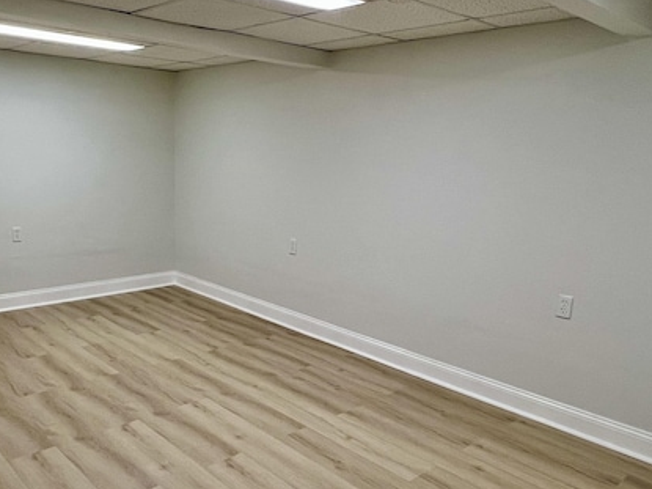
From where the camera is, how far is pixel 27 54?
452 cm

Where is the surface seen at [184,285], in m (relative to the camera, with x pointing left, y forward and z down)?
(1.51, 5.78, 0.43)

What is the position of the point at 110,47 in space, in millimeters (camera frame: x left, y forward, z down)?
(1630, 4196, -1475)

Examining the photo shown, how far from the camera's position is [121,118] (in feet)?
17.2

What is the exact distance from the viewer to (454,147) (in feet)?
11.9

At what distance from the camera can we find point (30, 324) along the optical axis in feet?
14.2

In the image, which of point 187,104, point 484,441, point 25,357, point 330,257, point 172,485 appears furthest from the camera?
point 187,104

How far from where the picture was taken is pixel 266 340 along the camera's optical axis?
439cm

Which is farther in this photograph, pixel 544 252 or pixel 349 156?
pixel 349 156

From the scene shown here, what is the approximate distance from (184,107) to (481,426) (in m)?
4.05

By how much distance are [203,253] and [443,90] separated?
9.51 feet

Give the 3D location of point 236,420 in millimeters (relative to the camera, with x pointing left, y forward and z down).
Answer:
(505, 3035, 993)

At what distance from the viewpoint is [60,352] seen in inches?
149

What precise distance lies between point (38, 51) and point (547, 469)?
182 inches

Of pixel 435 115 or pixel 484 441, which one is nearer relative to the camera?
pixel 484 441

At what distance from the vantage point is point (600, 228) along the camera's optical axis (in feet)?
10.2

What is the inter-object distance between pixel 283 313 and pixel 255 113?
5.69 feet

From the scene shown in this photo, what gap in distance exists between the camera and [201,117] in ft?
17.6

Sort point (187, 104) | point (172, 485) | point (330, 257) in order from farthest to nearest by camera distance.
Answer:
point (187, 104)
point (330, 257)
point (172, 485)

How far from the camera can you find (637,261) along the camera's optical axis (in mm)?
2995

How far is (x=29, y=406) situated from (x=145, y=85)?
3440 mm

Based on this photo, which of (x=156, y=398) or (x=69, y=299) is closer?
(x=156, y=398)

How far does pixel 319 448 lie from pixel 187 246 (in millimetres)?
3381
